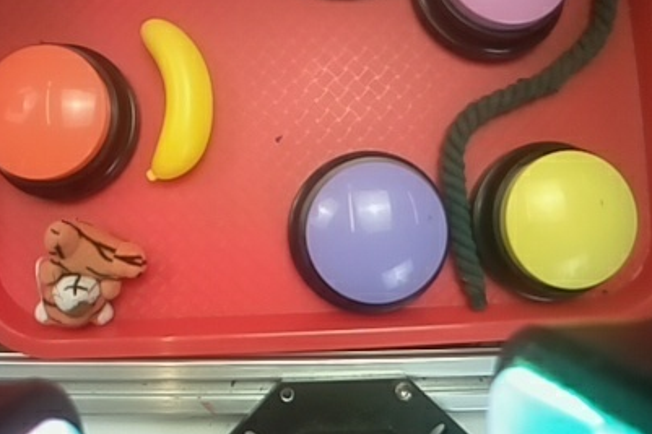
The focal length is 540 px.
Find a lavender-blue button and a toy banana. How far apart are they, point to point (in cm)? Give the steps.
Lavender-blue button: at (373, 228), depth ≈ 26.8 cm
Toy banana: at (178, 99), depth ≈ 28.4 cm
Gap in the image plane ≈ 12.2 cm
Depth gap = 28.4 - 26.8 = 1.6 cm
Straight-line distance = √(gap in the image plane² + depth gap²) = √(12.2² + 1.6²) = 12.3 cm
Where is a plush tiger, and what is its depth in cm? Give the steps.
Pixel: (86, 273)
Edge pixels: (73, 327), (100, 231)
Apparent size = √((100 - 73)² + (327 - 231)²) = 100 px
Physical size ≈ 5.2 cm
Distance from the camera = focal length × physical size / apparent size = 540 × 5.2 / 100 = 28.1 cm
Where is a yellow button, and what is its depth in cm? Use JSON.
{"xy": [566, 218], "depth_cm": 27.0}
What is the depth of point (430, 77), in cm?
30.4
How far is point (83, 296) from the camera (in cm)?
27.3
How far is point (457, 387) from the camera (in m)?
0.288
